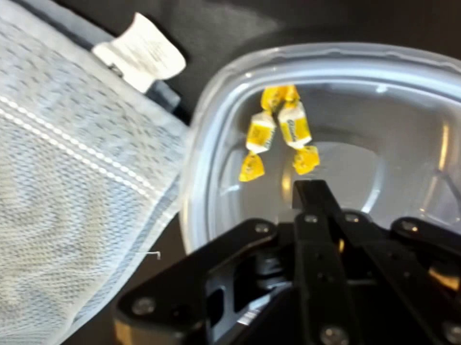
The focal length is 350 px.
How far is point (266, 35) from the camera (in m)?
0.20
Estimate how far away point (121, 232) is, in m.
0.25
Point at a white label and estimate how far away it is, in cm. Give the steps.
Position in the image: (142, 54)
Edge pixels: (121, 74), (163, 34)
Apparent size = sqrt((163 - 121)^2 + (74 - 34)^2) = 58 px
Real size ≈ 3.1 cm
Distance from the camera = focal length * real size / apparent size = 350 * 3.1 / 58 = 18.7 cm
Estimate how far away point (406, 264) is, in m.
0.10
